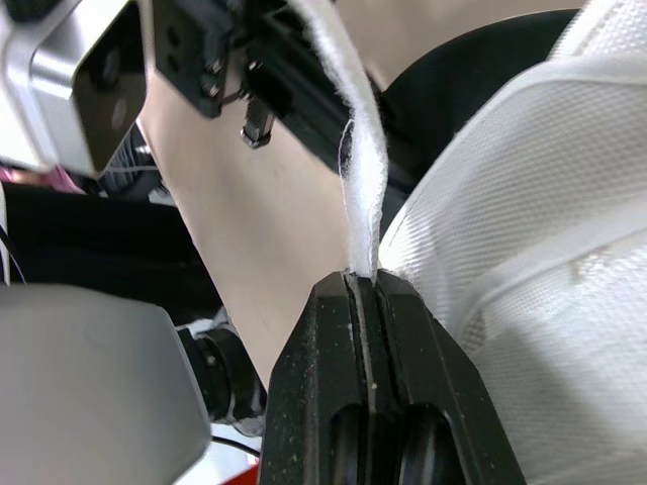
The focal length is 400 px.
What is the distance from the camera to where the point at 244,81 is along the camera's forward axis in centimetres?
13.3

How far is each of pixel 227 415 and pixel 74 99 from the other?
0.28 metres

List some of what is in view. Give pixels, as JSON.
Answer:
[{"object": "white strap", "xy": [363, 193]}]

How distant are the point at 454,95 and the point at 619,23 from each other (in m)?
0.04

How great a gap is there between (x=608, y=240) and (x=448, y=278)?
33 millimetres

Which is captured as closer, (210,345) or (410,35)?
(410,35)

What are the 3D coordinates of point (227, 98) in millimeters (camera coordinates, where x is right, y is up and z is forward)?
(-33, 50, 135)

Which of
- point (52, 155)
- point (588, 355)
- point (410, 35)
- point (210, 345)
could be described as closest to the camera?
point (588, 355)

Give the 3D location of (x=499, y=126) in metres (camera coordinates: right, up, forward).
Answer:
(0.038, 0.025, 0.084)

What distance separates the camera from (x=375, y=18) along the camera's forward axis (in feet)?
0.53

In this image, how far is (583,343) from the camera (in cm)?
7.0

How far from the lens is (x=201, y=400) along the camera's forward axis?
270mm

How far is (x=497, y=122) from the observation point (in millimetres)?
84

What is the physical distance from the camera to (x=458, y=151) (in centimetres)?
9.1

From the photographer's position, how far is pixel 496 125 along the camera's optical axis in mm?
85

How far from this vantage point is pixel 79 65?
0.09 m

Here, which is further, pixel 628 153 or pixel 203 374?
pixel 203 374
